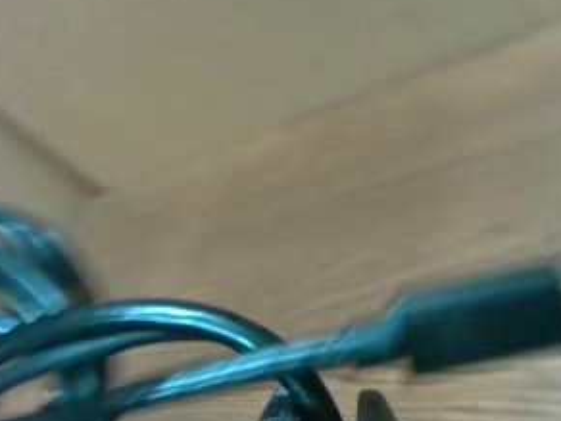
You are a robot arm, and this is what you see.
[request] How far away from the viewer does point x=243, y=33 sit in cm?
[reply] Measured from the camera, point x=243, y=33 is 76.5 cm away.
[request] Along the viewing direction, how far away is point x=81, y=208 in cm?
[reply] Point x=81, y=208 appears at a camera distance of 118.0 cm.
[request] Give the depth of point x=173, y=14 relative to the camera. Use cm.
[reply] The estimated depth of point x=173, y=14 from the camera is 77.1 cm.
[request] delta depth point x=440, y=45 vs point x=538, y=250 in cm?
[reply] Seen from the camera, point x=440, y=45 lies further off than point x=538, y=250 by about 21.2 cm.
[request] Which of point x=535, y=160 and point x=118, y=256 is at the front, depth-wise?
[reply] Comparing how far point x=535, y=160 and point x=118, y=256 are from the camera, the nearer is point x=535, y=160.
